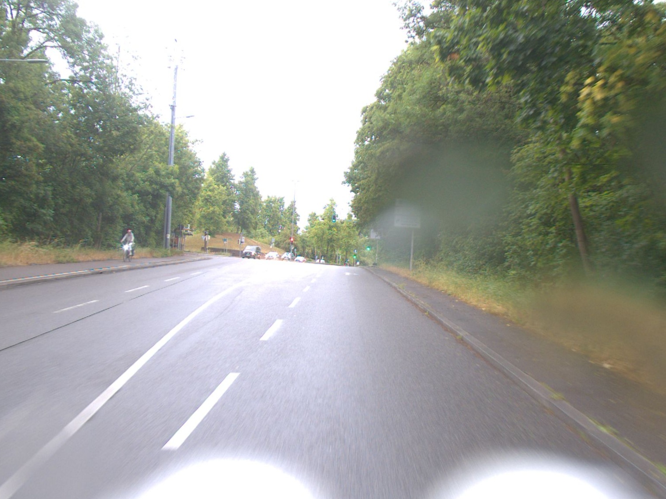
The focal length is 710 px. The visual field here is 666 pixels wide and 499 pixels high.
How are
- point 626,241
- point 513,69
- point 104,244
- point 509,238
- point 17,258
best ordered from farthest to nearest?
point 104,244, point 17,258, point 509,238, point 626,241, point 513,69

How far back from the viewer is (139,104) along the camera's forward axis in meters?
49.3

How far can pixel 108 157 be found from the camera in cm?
4186

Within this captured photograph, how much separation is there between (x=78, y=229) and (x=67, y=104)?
9.95 meters

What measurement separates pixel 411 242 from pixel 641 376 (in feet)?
150

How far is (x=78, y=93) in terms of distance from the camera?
40.9 metres

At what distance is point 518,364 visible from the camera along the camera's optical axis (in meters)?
8.52

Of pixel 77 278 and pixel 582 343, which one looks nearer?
pixel 582 343

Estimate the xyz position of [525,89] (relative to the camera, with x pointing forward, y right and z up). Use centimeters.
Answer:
(1149, 318, 252)

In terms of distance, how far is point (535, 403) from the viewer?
6.90 m

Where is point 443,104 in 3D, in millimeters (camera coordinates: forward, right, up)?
(25777, 4066, 5064)

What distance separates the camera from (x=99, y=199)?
1700 inches

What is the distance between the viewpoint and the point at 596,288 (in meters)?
13.8

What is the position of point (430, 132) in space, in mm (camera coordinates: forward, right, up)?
(27615, 3843, 4393)

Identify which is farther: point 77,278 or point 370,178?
point 370,178

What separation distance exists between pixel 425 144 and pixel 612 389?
76.1ft

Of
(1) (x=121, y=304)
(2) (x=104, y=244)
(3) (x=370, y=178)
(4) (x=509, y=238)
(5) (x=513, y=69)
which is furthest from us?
(2) (x=104, y=244)

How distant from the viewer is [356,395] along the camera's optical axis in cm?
733

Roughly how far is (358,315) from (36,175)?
24.1m

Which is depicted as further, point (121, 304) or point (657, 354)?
point (121, 304)

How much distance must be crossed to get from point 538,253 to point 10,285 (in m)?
15.3

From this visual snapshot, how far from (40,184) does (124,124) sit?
553 centimetres

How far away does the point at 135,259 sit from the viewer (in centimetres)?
4260
